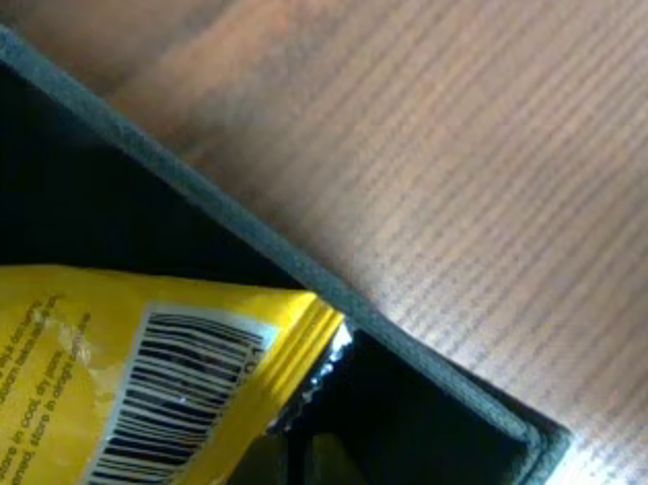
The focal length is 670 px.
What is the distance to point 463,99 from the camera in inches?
6.53

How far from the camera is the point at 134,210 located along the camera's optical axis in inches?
5.65

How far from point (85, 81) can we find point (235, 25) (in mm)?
37

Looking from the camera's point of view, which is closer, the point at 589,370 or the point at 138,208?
the point at 138,208

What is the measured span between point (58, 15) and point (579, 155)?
0.428 feet

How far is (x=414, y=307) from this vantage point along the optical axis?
0.17m

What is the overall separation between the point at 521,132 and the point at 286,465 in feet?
0.38

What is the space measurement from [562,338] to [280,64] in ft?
0.32

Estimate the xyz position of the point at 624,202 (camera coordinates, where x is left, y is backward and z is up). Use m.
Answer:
(-0.077, -0.175, 0.010)

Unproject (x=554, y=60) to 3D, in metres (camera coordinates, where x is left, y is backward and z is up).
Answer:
(-0.058, -0.170, 0.046)

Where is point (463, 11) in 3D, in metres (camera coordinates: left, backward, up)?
(-0.034, -0.165, 0.057)

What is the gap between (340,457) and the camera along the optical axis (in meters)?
0.08

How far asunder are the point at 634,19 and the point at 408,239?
0.08 meters

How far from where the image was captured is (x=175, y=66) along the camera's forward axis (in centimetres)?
15.2

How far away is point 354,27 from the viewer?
0.525ft

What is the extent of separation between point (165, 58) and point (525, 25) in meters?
0.09

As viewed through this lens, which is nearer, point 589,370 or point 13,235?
point 13,235

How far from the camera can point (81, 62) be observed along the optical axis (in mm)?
149

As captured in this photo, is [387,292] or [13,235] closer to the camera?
[13,235]

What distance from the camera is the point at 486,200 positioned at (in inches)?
6.61

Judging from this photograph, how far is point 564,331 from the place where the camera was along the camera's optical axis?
173mm
